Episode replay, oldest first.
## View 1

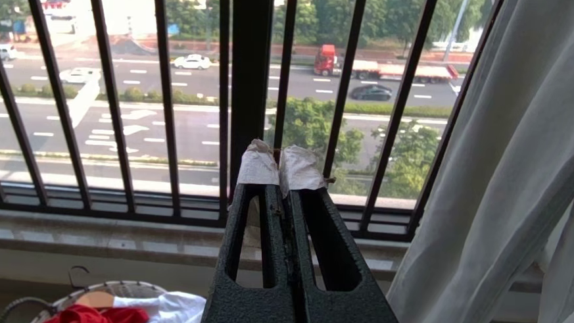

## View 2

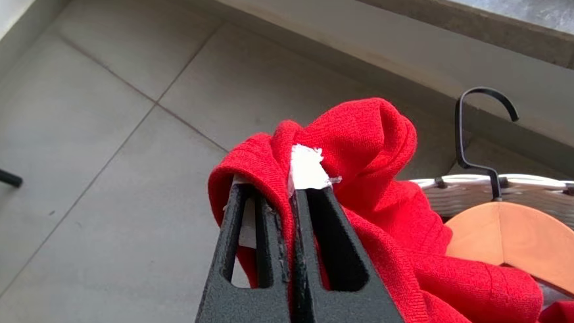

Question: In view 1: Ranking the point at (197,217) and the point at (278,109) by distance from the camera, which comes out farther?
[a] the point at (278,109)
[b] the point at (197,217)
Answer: b

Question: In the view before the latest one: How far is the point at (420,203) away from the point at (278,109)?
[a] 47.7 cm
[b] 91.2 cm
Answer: a

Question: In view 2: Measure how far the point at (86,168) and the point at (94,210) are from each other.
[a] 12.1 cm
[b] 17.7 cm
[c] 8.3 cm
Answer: a

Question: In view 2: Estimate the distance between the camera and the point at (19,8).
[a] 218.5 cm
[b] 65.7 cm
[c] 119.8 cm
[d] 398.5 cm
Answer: c

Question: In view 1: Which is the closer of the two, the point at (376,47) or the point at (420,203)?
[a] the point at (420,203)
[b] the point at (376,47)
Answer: b

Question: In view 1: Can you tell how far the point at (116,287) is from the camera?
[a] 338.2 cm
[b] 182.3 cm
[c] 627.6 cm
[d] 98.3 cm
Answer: d

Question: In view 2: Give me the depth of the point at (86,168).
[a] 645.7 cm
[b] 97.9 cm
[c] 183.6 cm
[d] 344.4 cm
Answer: b

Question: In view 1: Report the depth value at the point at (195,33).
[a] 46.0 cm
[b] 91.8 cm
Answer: b

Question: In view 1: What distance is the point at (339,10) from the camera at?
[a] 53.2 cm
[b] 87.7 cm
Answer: b

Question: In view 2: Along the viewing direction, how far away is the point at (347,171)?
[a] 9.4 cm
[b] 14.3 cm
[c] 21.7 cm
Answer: b

